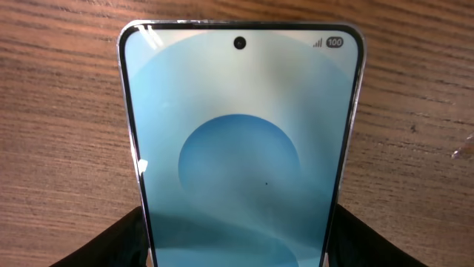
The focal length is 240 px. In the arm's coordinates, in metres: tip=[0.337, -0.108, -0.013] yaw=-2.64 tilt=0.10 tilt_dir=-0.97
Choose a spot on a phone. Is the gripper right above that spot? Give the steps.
Phone: pixel (241, 88)
Where the gripper would land: (235, 219)
Offset right in the picture: about 0.002 m
Offset up in the picture: about 0.054 m
Picture right, in the arm's axes = (cos(yaw), sin(yaw)) = (cos(-2.64), sin(-2.64)) = (-0.877, -0.481)
Picture up, in the arm's axes = (-sin(yaw), cos(yaw)) = (0.481, -0.877)
Move = offset right * picture right + offset up * picture up = 0.002 * (-0.877, -0.481) + 0.054 * (0.481, -0.877) = (0.024, -0.048) m
Target = tip + move = (0.337, -0.108) + (0.024, -0.048) = (0.361, -0.156) m
Length of the move = sqrt(0.024^2 + (-0.048)^2) = 0.054 m
Lined up (within 0.02 m)? 0.054 >= 0.02, so no
